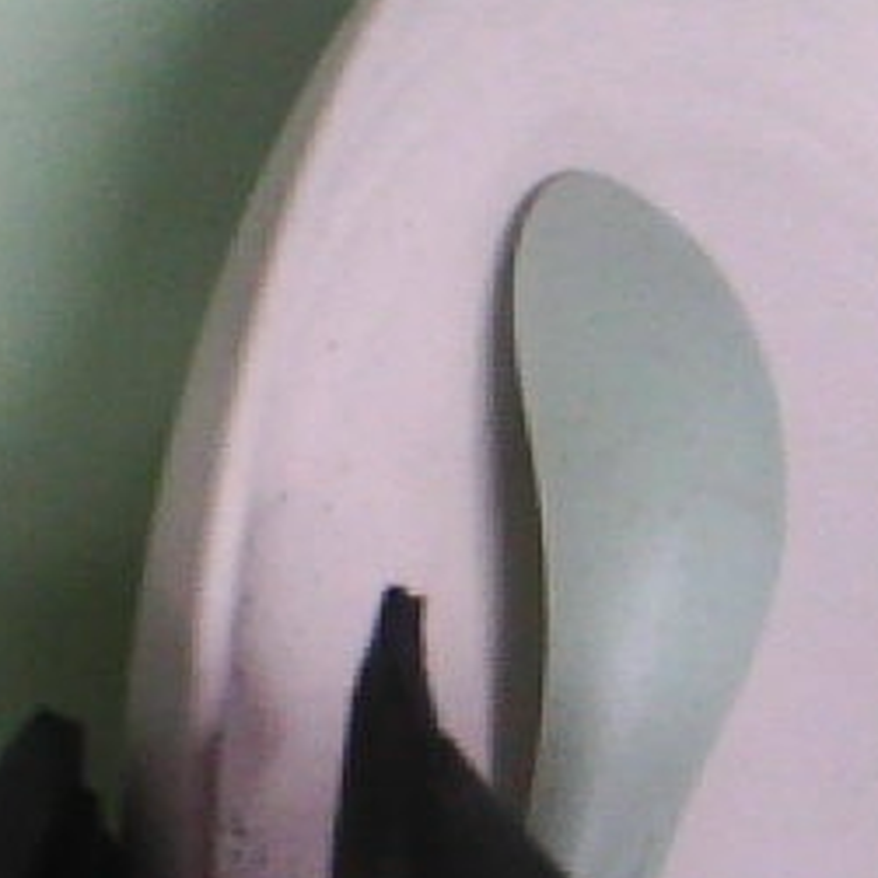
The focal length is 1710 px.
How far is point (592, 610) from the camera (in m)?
0.174
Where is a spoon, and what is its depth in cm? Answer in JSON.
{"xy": [652, 411], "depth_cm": 17.9}
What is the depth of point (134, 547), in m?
0.162
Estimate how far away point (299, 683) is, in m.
0.160
